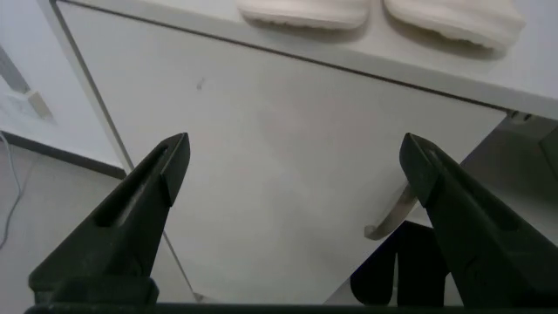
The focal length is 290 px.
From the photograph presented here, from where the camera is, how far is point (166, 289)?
0.779 meters

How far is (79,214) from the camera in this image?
34.92 inches

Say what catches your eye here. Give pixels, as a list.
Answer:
- closed door [261, 157]
- curved metal handle [397, 214]
